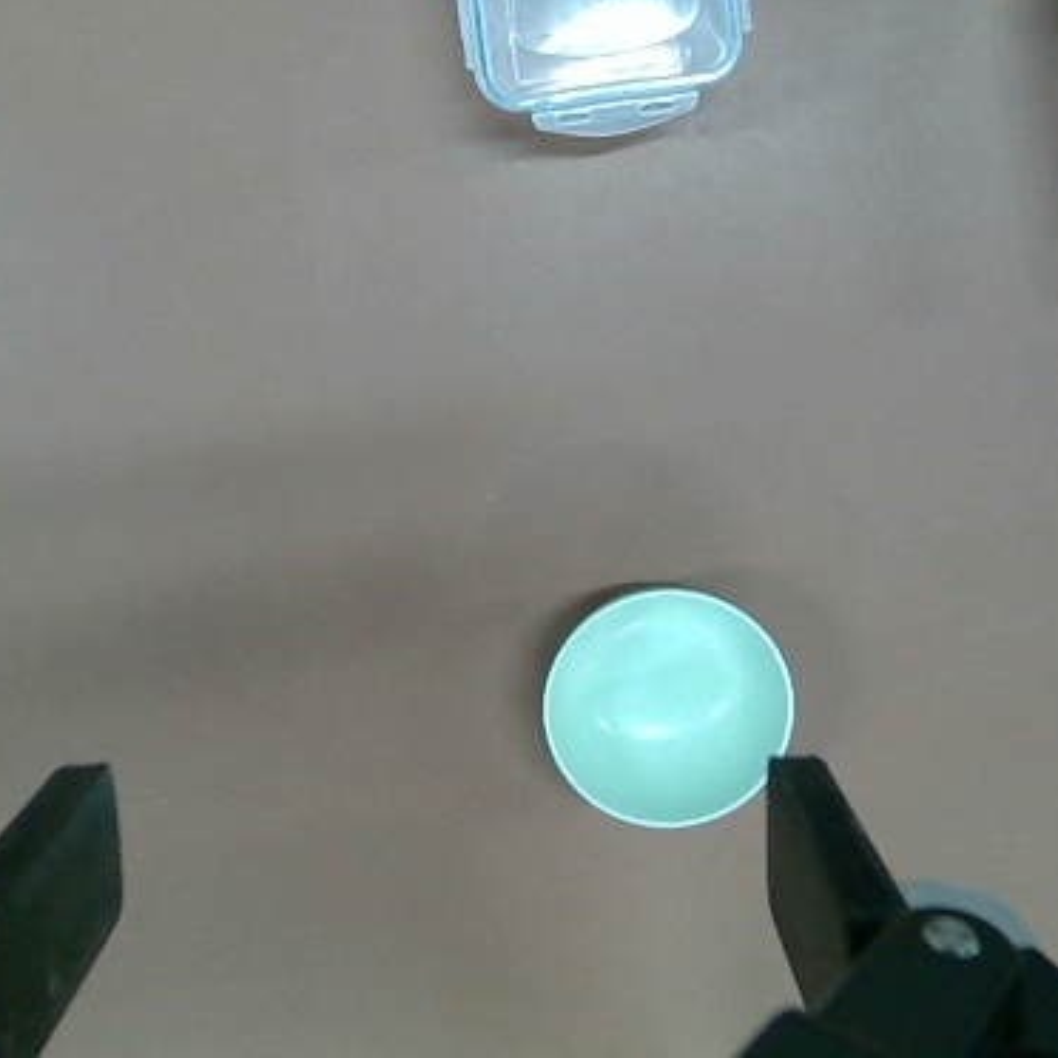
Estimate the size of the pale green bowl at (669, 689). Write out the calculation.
True size ≈ 13.8 cm
Edge pixels: (544, 708), (792, 708)
Size in the image = 792 - 544 = 248 px
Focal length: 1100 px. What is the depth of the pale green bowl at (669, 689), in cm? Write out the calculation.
Distance = focal length · true size / size in the image = 1100 · 13.8 / 248 = 61.2 cm
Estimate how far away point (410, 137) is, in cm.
61.1
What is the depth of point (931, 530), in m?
0.628
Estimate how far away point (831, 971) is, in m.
0.117
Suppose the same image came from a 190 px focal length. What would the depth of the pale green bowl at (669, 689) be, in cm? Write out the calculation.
Distance = focal length · true size / size in the image = 190 · 13.8 / 248 = 10.6 cm
